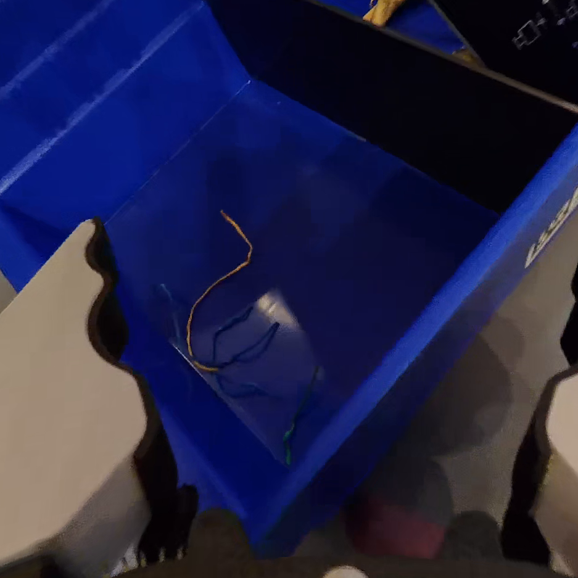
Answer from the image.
| real distance the surface at (x=322, y=487) to the surface at (x=570, y=118) | 10.8 centimetres |
| depth at the surface at (x=322, y=487) | 11.5 centimetres |
| the surface at (x=152, y=185) → the surface at (x=285, y=451) length | 15.6 centimetres |
| 3D dist the surface at (x=350, y=53) to the surface at (x=422, y=10) | 11.0 centimetres |
| the surface at (x=570, y=118) depth (from camera) | 11.5 centimetres |
| depth at the surface at (x=556, y=418) | 7.0 centimetres |
| farther item, the surface at (x=350, y=53) vs the surface at (x=152, y=185) | the surface at (x=152, y=185) |
| the surface at (x=422, y=10) depth value | 24.8 centimetres |
